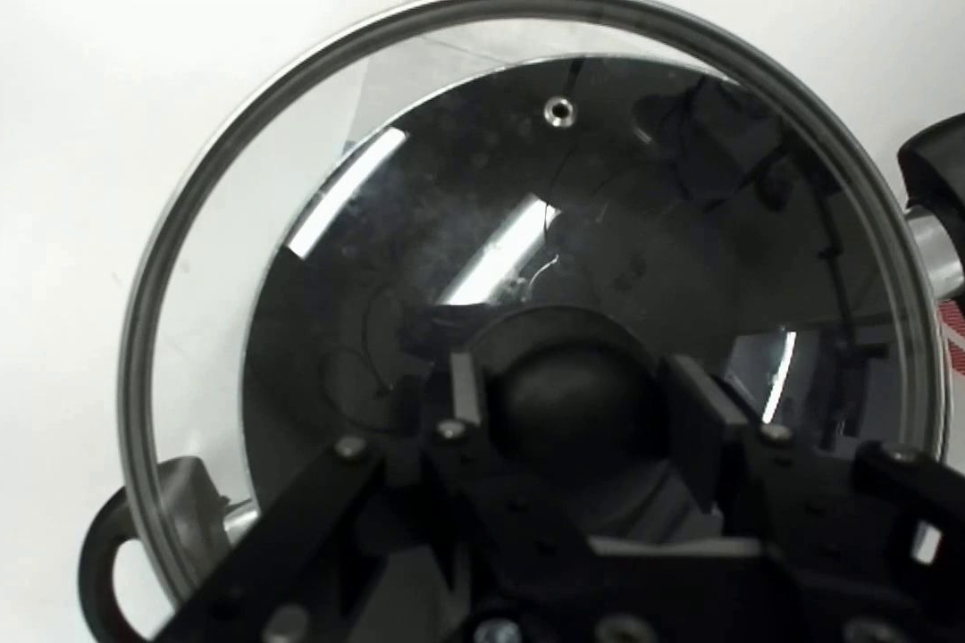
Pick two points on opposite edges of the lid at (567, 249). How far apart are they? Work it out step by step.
Physical size ≈ 25.3 cm
Endpoints: (125, 336), (884, 187)
Size in pixels = √((884 − 125)² + (336 − 187)²) = 773 px
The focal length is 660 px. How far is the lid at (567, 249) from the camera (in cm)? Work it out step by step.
Distance = focal length × physical size / size in pixels = 660 × 25.3 / 773 = 21.6 cm
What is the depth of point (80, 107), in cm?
35.7
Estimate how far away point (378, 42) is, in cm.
22.0
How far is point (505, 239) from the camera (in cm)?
22.1
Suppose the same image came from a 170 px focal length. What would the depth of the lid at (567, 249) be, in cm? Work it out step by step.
Distance = focal length × physical size / size in pixels = 170 × 25.3 / 773 = 5.6 cm
